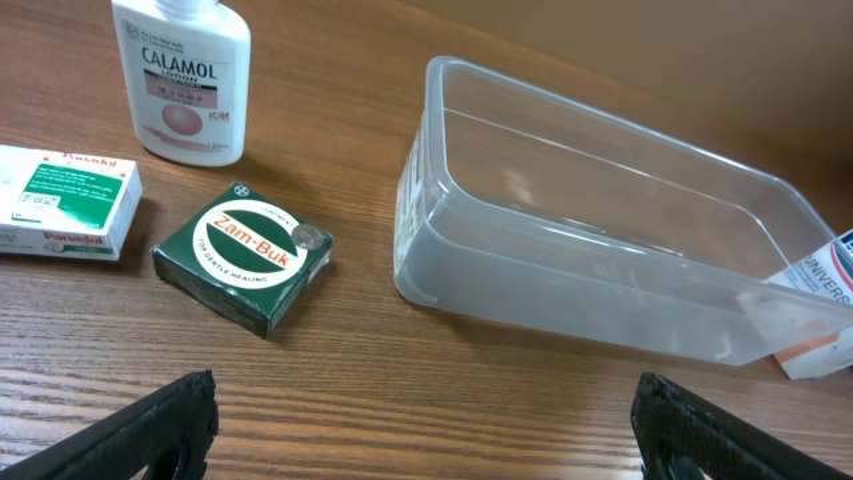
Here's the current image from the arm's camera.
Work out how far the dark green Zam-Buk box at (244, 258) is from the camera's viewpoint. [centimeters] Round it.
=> Around 22 centimeters
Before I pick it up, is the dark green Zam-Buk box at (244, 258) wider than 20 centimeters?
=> No
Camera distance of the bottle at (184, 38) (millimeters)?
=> Around 207 millimeters
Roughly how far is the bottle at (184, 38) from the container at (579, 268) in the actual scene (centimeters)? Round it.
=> Around 23 centimeters
